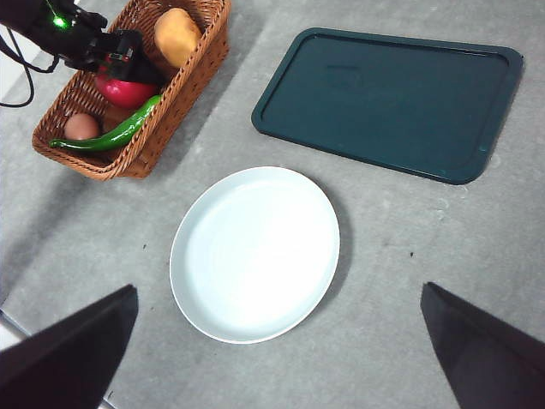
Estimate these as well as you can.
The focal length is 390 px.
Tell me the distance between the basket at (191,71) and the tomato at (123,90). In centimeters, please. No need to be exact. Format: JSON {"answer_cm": 10}
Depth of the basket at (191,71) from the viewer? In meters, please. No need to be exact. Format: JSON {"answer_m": 0.48}
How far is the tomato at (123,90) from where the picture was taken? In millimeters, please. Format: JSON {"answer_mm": 513}
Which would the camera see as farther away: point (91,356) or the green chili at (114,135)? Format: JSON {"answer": "green chili at (114,135)"}
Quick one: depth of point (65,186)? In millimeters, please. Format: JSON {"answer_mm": 566}
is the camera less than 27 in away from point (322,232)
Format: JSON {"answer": true}
